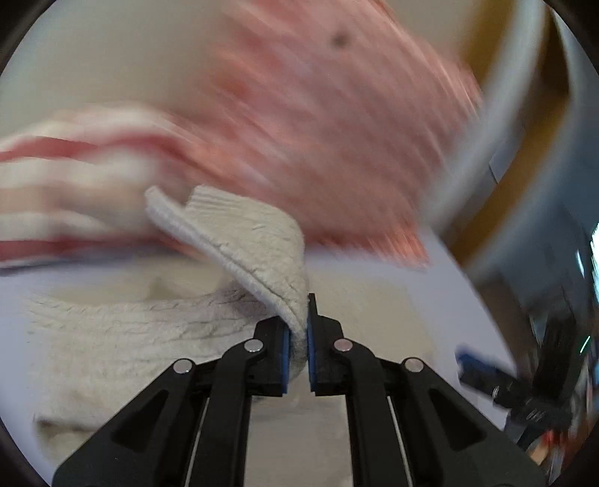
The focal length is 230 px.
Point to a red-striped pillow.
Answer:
[56, 187]

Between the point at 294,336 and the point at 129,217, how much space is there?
22.4cm

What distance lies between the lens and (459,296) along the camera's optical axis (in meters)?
0.399

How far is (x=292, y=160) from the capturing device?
253mm

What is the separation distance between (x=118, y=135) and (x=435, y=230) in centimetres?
75.0

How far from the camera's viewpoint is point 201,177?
0.754 ft

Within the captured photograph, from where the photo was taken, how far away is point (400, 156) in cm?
31.1

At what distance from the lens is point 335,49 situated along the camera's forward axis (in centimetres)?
18.3

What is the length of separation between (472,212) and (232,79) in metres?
1.709

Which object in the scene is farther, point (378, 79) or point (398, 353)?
point (398, 353)

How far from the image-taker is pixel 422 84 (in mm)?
232

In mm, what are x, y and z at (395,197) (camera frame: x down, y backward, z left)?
(-82, -369, -168)

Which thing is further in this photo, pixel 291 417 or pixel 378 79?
pixel 378 79

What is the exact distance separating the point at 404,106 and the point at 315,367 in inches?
12.72

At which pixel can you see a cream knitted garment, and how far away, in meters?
(112,337), 0.156 meters

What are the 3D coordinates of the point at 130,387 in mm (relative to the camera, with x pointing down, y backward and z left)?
(124, -129, 146)

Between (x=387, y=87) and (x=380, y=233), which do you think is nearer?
(x=387, y=87)

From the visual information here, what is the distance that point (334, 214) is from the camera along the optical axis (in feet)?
1.105

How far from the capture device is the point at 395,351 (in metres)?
0.262

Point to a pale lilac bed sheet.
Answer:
[431,285]
